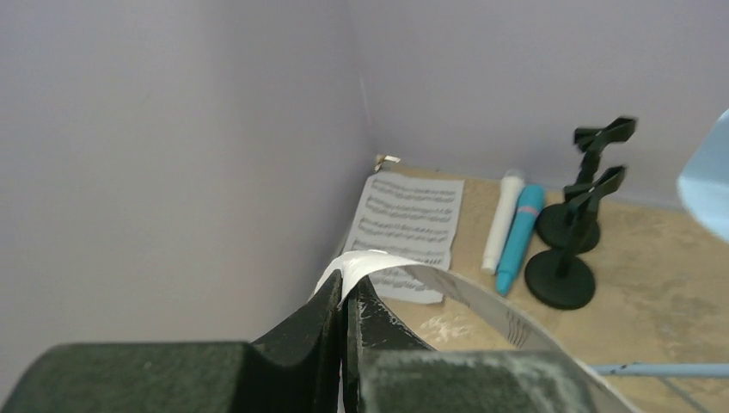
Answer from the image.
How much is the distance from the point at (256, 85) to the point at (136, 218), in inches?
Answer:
9.1 in
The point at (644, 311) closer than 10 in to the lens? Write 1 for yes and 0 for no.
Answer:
0
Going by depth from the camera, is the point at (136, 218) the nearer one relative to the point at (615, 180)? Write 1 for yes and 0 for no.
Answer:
1
